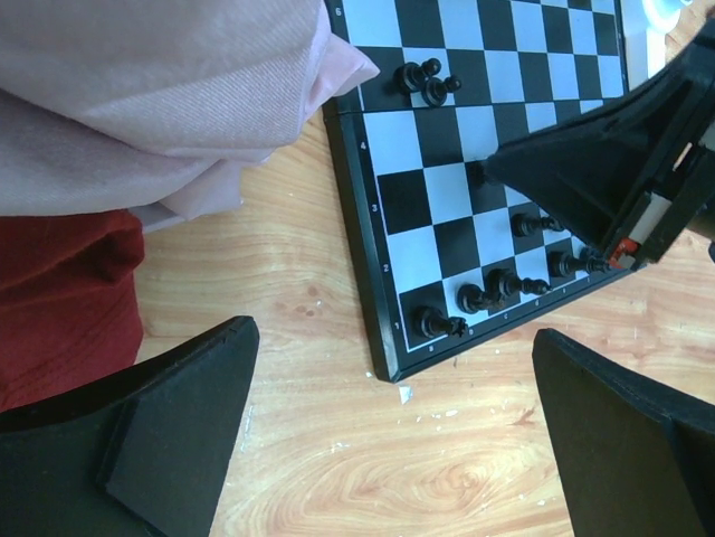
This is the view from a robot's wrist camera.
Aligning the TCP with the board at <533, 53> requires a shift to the right.
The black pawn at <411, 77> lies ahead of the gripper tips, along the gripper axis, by 0.16 meters.
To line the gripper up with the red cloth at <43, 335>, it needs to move 0.11 meters left.
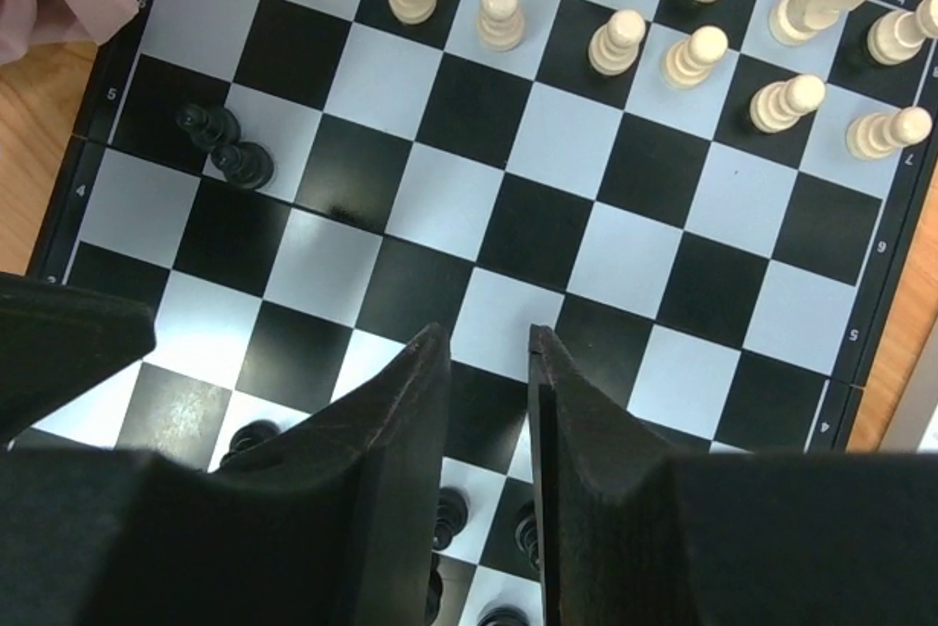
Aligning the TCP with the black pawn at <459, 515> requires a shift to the left.
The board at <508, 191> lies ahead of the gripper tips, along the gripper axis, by 0.08 meters.
